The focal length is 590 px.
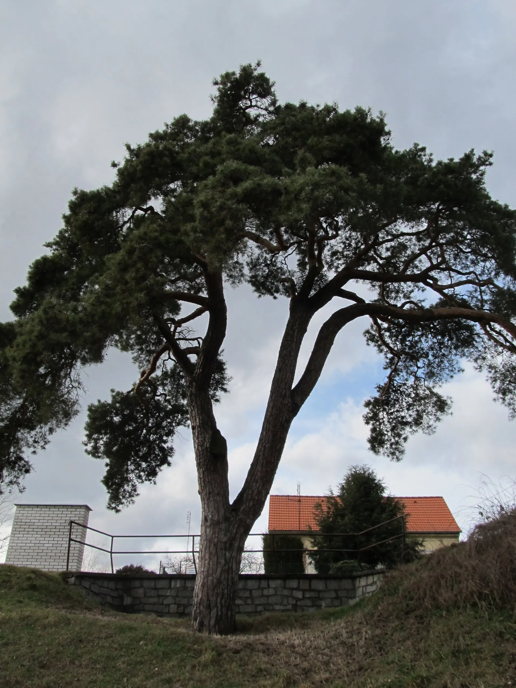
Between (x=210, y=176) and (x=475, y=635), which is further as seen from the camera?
(x=210, y=176)

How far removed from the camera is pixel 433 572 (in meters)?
6.84

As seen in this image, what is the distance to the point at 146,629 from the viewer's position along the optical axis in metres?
7.08

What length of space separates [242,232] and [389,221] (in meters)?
2.30

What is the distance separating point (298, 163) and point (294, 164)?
0.65 m

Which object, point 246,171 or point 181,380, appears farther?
point 181,380

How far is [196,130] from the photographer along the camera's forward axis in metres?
9.83

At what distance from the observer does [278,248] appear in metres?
8.73

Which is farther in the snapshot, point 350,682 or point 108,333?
point 108,333

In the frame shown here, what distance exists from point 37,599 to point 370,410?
618cm

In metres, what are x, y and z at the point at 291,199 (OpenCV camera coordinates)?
(0.39, -1.70, 6.89)

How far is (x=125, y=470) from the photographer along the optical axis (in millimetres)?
11273

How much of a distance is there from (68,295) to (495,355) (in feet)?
22.3

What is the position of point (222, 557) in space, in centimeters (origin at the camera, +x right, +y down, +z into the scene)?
(-47, 278, 772)

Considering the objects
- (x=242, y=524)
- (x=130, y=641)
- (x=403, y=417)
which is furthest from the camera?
(x=403, y=417)

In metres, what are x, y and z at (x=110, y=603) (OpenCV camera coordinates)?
(-2.56, 4.49, 10.21)

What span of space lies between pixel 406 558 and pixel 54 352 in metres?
6.32

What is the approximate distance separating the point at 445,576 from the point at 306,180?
15.6ft

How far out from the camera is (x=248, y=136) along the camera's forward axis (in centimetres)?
911

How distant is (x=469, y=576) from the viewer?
244 inches

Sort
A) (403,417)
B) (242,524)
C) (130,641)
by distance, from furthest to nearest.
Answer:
(403,417) > (242,524) > (130,641)

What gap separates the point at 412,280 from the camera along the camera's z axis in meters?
9.39

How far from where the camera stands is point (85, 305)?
722cm
